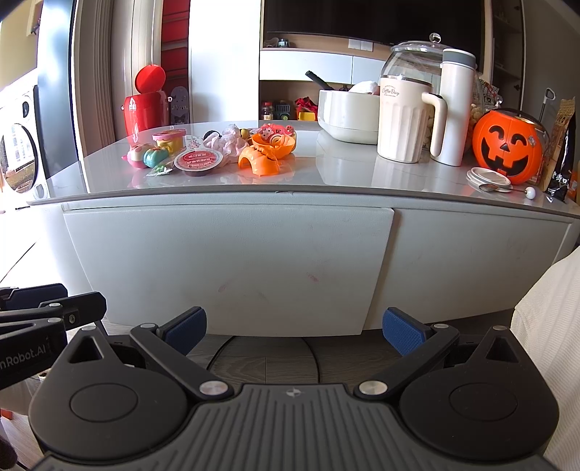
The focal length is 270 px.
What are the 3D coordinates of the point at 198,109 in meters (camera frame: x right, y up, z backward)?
(-0.623, 0.869, -1.530)

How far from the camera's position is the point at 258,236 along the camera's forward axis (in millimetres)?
321

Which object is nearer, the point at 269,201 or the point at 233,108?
the point at 269,201

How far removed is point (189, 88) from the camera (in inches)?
56.90

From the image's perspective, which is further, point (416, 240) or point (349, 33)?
point (349, 33)

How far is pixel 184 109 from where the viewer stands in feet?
5.360

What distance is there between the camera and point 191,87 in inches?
56.71

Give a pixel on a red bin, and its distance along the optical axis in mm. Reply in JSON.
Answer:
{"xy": [145, 105], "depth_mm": 1138}

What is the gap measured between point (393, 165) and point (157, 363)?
16.53 inches

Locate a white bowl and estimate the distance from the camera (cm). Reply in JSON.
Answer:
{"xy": [348, 112], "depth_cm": 47.3}

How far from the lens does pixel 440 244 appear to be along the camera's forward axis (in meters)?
0.344

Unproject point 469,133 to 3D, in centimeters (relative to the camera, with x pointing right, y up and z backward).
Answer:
(36.4, 22.8, -43.9)

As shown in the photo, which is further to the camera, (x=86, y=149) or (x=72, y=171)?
(x=86, y=149)

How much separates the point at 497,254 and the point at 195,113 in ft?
5.811

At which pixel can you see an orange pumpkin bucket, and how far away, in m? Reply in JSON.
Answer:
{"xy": [508, 145], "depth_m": 0.341}

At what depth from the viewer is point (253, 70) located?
141.4 centimetres

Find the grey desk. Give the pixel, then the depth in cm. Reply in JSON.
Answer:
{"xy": [363, 174], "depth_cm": 34.2}

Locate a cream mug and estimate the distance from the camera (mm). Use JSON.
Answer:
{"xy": [406, 120], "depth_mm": 368}

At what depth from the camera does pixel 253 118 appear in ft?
5.244

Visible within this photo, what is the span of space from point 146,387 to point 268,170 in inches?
11.39

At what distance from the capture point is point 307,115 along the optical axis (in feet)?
5.629

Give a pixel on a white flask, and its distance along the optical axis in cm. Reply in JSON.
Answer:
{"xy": [455, 105], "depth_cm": 37.9}

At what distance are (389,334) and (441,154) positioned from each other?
446mm
